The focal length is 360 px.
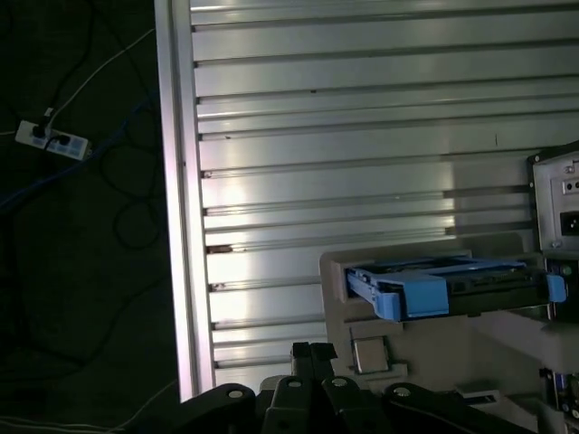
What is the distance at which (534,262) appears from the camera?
341mm

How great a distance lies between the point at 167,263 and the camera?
118.9 centimetres

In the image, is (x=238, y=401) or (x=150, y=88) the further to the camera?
(x=150, y=88)

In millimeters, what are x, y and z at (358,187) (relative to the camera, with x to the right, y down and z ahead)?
(76, -36, 385)

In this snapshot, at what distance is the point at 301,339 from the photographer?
1.238 feet

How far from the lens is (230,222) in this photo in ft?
1.248

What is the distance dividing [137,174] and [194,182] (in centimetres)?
92.1

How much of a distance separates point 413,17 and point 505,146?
0.575ft

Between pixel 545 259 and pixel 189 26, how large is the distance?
0.452 meters

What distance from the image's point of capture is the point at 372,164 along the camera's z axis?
0.387m

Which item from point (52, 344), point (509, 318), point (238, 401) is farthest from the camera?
point (52, 344)

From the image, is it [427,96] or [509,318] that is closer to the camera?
[509,318]

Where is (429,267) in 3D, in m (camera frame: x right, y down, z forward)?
(0.122, 0.040, 0.307)

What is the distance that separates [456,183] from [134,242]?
1064mm

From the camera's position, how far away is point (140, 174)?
1200mm

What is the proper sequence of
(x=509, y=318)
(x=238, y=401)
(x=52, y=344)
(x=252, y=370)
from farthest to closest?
(x=52, y=344) → (x=252, y=370) → (x=509, y=318) → (x=238, y=401)

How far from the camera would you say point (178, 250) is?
1.231 feet

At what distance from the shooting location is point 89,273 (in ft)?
3.866

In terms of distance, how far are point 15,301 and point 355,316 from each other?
1.257 metres

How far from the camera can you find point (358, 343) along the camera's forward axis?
0.361 m

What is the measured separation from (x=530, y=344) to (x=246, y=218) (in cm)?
27.0

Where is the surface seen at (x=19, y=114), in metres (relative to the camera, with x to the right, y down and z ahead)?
(-0.904, -0.361, 1.198)

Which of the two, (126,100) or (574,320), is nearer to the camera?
(574,320)
